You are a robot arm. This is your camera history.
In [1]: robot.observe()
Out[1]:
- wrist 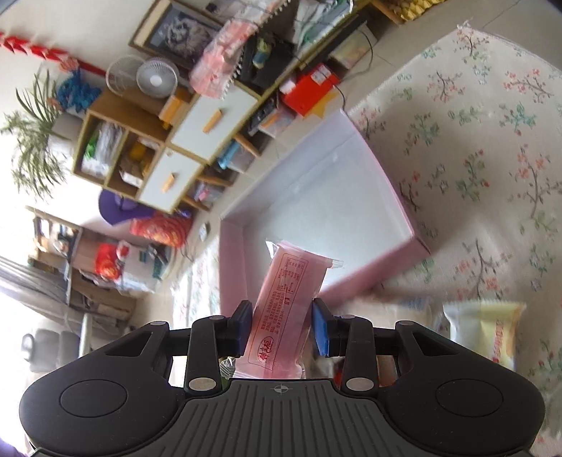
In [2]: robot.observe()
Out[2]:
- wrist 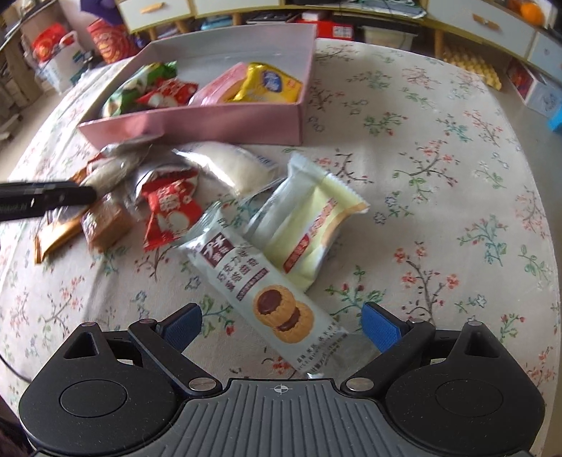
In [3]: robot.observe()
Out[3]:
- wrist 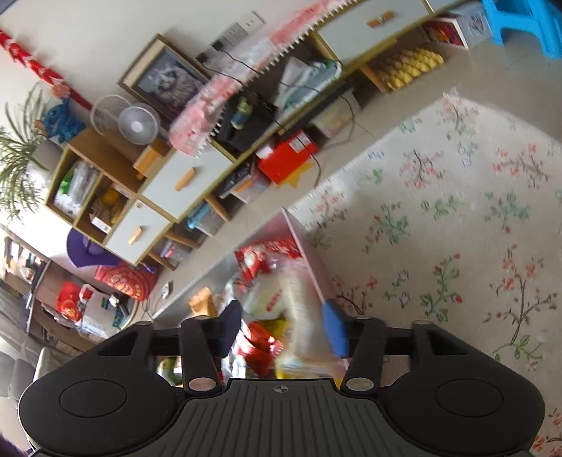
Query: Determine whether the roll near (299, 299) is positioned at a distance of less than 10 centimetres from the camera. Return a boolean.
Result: False
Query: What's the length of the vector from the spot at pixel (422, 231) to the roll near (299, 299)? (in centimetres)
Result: 11.7 centimetres.
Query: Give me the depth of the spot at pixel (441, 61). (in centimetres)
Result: 77.7 centimetres.
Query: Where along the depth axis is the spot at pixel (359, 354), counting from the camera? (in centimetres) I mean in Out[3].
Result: 6.8 centimetres.
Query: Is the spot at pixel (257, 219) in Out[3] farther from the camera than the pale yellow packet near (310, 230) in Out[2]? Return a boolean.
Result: True
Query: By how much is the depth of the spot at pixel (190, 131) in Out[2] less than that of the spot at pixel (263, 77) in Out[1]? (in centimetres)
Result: 65.5 centimetres.
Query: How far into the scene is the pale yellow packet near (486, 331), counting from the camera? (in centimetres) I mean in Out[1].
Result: 13.1 centimetres.
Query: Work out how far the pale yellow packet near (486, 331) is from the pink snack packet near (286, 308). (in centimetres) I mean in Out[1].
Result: 13.7 centimetres.
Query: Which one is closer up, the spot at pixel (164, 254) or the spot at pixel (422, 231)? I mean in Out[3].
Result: The spot at pixel (422, 231).
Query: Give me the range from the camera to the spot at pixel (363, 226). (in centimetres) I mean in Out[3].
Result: 25.1 centimetres.
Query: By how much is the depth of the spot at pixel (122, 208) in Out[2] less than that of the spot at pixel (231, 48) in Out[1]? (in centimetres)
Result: 59.2 centimetres.
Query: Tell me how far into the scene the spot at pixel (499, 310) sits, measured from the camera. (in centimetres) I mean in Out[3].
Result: 12.7 centimetres.
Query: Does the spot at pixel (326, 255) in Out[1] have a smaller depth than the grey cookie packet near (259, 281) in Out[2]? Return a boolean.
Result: False
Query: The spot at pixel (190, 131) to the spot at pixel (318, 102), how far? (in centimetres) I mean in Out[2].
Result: 13.2 centimetres.
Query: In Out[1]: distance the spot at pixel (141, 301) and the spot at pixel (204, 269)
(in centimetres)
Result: 200.2 centimetres.
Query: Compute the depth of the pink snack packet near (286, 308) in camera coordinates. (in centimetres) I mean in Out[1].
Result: 12.6 centimetres.
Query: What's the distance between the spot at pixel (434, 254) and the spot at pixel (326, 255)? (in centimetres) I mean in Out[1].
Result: 12.3 centimetres.
